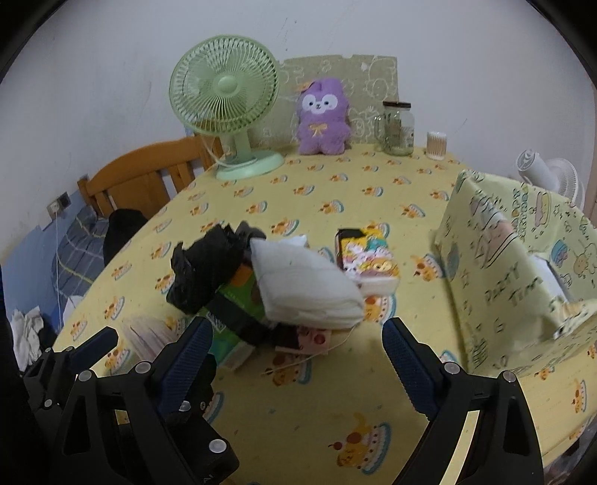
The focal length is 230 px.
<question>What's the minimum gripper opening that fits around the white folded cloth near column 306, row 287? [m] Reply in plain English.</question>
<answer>Width-wise, the white folded cloth near column 306, row 287 comes in at 0.072 m.</answer>
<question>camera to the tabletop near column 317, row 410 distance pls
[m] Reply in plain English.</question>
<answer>In this image, the depth of the tabletop near column 317, row 410 is roughly 0.127 m.</answer>
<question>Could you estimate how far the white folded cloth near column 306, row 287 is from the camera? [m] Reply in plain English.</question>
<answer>The white folded cloth near column 306, row 287 lies at roughly 0.147 m from the camera.</answer>
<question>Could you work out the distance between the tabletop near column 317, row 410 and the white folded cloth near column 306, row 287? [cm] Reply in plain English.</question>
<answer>The direct distance between the tabletop near column 317, row 410 and the white folded cloth near column 306, row 287 works out to 8.5 cm.</answer>
